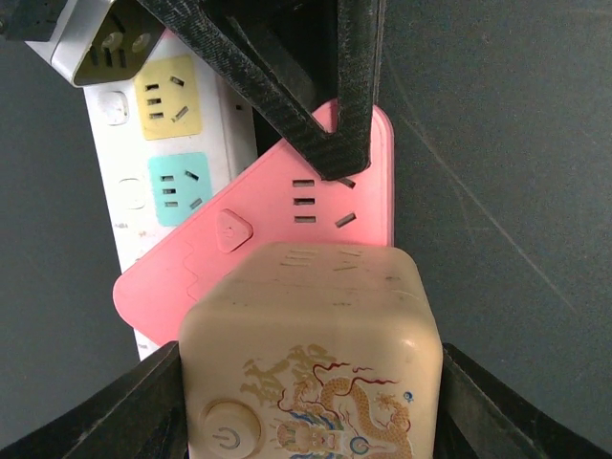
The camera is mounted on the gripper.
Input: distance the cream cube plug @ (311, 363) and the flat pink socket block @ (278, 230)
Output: 6.5 centimeters
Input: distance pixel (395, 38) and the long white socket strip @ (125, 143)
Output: 13.6 centimeters
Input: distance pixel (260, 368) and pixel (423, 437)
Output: 3.6 centimeters
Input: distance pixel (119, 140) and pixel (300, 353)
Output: 16.1 centimeters
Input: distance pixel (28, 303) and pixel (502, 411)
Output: 39.4 centimeters
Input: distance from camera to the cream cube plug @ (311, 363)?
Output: 7.4 centimeters
